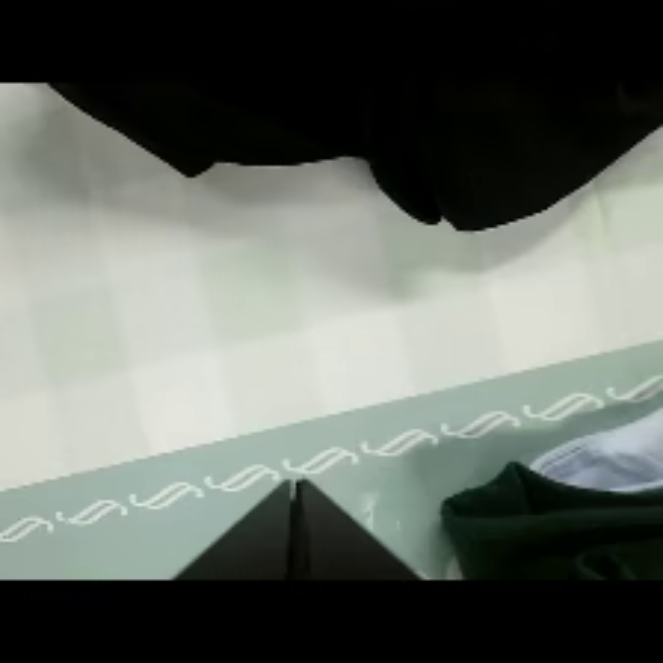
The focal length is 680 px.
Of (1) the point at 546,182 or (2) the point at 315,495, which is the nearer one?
(2) the point at 315,495

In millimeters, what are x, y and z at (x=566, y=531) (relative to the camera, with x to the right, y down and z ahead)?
(106, 62, 259)

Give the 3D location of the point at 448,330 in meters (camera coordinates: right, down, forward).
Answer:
(0.071, -0.017, 0.299)

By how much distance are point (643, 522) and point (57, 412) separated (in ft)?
0.812

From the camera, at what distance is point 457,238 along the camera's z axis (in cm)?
29.7

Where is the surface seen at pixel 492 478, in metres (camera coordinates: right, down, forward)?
(0.091, 0.048, 0.300)

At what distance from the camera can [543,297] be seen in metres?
0.296

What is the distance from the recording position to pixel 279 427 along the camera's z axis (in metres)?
0.306

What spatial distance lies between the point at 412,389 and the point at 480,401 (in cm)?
3.0

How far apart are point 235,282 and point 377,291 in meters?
0.063

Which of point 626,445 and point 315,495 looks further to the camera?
point 626,445

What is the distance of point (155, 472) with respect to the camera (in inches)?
12.20

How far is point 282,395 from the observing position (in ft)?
1.000

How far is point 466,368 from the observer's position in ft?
0.982

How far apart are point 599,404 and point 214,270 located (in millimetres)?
179

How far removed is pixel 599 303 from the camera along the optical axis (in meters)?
0.295

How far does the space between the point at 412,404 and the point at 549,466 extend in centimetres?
6.2

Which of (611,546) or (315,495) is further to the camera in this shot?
(611,546)

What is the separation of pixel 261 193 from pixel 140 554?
0.173 metres

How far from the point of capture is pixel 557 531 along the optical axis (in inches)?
10.23

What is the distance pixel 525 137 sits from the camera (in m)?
0.278
